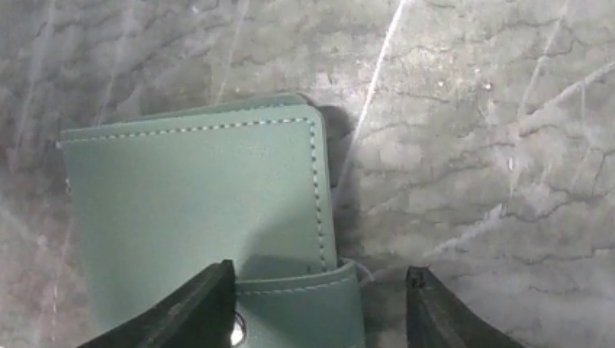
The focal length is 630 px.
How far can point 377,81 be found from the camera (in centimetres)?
15.0

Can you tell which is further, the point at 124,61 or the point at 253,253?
the point at 124,61

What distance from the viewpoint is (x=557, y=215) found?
135mm

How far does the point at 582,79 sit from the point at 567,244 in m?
0.036

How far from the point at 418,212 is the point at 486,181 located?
0.059 ft

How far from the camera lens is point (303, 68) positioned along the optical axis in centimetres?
15.8

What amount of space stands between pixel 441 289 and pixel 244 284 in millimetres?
53

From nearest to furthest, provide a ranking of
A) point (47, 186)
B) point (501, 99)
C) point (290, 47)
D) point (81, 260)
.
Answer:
point (501, 99), point (290, 47), point (81, 260), point (47, 186)

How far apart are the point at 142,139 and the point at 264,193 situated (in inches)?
1.40

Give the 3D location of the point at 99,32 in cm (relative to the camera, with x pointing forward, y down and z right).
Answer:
(18.5, -4.0, -5.9)

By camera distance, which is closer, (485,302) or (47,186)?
(485,302)

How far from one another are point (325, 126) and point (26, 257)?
11.9cm

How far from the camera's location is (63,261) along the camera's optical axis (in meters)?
0.203

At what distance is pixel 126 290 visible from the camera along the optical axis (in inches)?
6.88

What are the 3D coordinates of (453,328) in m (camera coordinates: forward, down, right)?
(0.100, 0.025, 0.024)

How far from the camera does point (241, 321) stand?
155 mm

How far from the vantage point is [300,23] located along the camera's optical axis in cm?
15.8

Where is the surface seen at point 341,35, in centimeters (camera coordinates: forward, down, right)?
(15.3, -3.3, 0.8)

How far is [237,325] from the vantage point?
0.510 feet

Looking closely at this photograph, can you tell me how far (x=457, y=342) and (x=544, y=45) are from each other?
0.072 metres

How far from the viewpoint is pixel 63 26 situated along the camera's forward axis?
0.191 metres

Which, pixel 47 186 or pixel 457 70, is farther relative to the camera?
pixel 47 186

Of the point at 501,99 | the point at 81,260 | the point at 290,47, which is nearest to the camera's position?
the point at 501,99
